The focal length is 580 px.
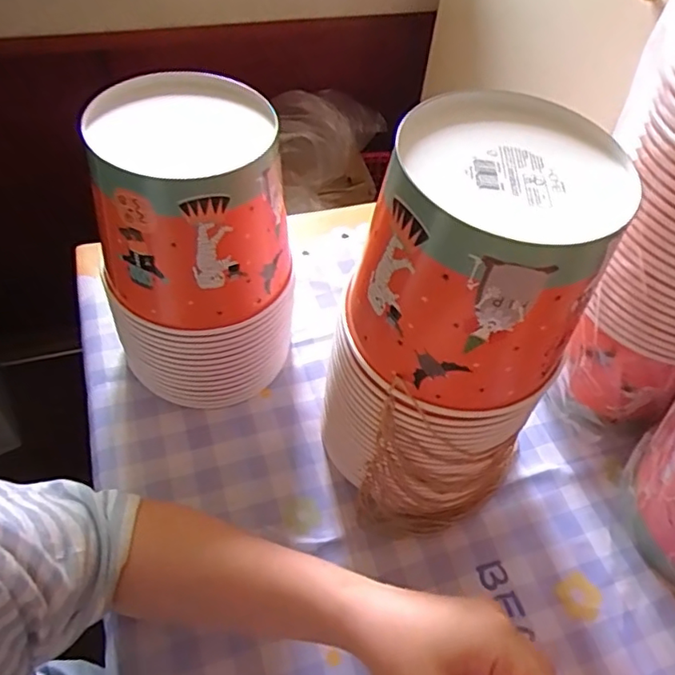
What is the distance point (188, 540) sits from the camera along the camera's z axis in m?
0.363

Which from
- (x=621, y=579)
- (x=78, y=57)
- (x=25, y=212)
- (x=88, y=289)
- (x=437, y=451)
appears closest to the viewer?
(x=437, y=451)

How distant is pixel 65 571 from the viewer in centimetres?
33.5

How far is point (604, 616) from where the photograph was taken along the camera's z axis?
1.506ft

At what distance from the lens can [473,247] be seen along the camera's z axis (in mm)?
284

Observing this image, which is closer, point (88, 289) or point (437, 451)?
point (437, 451)

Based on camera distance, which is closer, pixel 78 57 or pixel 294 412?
pixel 294 412

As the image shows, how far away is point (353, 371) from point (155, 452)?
216 mm

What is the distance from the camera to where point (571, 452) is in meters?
0.547

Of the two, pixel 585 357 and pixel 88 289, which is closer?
pixel 585 357

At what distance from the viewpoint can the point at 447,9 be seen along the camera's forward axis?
1125mm

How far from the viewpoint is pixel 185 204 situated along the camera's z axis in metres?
0.371

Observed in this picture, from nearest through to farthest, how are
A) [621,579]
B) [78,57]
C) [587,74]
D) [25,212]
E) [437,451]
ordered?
[437,451], [621,579], [78,57], [25,212], [587,74]

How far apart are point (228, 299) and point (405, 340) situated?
15.7cm

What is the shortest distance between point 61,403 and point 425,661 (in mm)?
1359

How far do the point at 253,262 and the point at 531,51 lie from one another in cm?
102.2

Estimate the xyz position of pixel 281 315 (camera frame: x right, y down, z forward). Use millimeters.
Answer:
(-49, -19, 504)

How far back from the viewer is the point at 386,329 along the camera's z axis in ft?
1.154

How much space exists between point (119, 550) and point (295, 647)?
0.155 m

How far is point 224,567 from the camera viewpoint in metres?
0.339

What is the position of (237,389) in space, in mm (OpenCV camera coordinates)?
(-92, 48, 535)

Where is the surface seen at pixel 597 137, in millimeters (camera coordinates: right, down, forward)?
(150, -115, 334)

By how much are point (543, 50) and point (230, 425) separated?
41.42 inches
